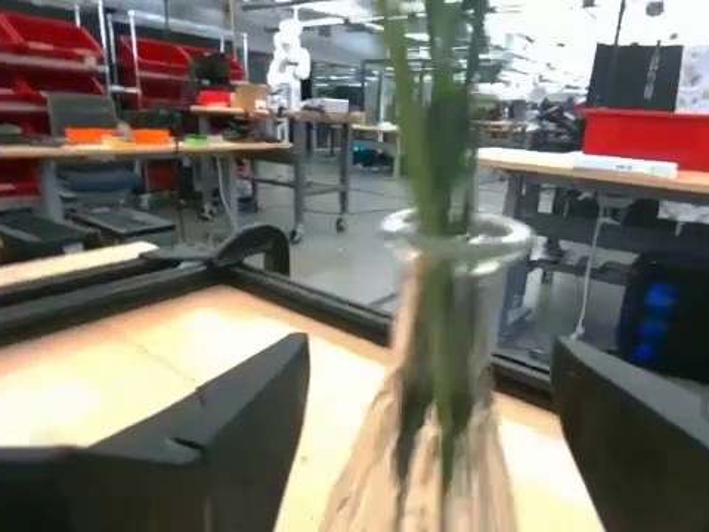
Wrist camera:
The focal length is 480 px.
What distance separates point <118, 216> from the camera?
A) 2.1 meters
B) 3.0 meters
A)
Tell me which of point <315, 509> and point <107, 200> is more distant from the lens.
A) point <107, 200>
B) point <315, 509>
A)
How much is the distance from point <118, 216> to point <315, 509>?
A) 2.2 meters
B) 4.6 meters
A)
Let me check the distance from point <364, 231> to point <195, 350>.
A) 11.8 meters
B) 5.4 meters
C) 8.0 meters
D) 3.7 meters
D)
